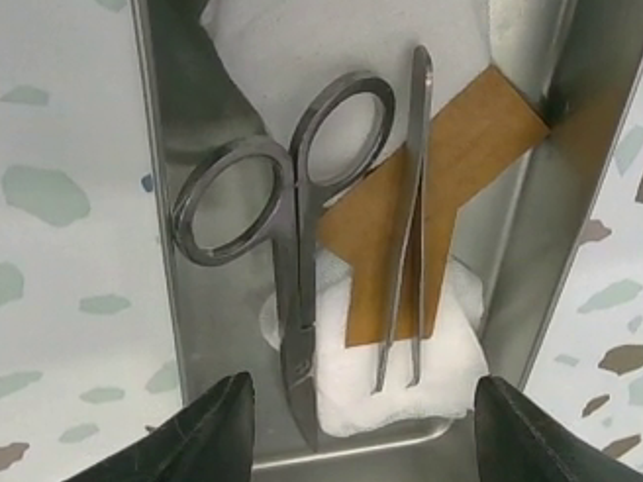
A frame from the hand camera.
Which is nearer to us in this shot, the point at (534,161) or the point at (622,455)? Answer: point at (534,161)
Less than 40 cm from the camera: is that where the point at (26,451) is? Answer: Yep
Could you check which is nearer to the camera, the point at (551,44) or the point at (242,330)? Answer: point at (551,44)
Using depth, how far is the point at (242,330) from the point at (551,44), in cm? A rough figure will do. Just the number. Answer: 10
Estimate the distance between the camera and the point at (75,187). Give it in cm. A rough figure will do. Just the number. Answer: 17
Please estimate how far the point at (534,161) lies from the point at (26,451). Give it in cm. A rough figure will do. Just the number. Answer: 16
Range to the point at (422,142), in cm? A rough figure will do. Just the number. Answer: 16
